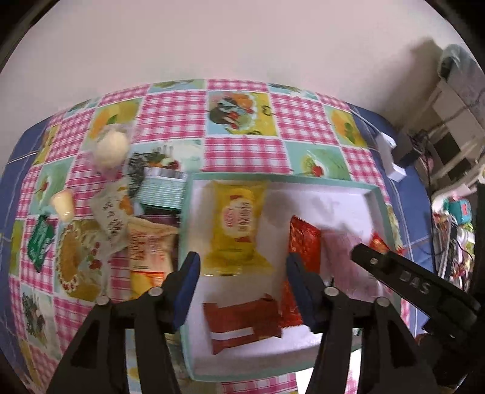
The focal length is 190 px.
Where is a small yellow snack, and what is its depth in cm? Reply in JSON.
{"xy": [233, 255], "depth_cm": 16.3}
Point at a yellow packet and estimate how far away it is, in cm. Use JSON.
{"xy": [150, 241], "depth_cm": 16.4}
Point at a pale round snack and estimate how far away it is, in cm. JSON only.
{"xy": [110, 152], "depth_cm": 20.2}
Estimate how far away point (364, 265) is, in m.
0.130
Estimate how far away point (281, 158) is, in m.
0.272
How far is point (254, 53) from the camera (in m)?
0.275
